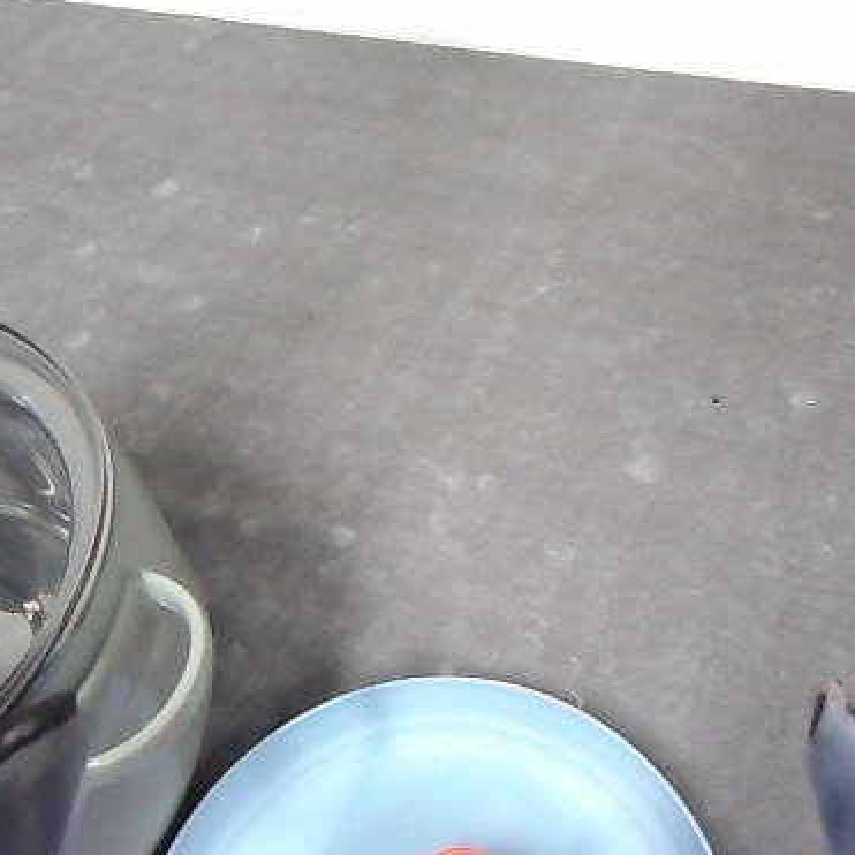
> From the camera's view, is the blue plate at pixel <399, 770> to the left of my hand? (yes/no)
Yes.
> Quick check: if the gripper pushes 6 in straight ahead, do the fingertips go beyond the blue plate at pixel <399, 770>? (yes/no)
No.
